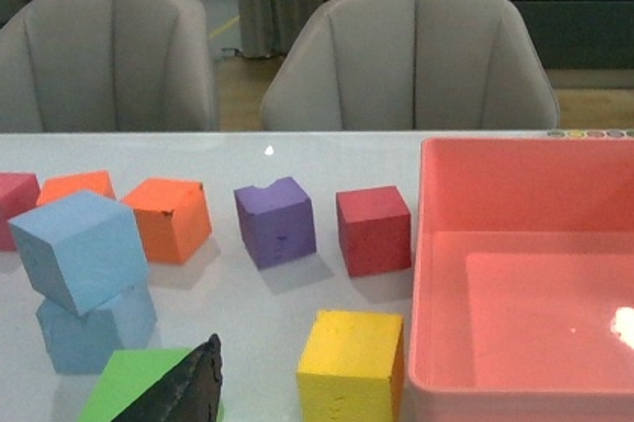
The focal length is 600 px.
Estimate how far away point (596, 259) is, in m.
0.579
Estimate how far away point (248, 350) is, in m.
0.486
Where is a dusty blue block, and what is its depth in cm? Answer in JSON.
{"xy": [79, 244], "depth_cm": 40.7}
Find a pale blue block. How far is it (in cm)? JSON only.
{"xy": [82, 342], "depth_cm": 44.5}
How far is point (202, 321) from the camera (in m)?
0.517
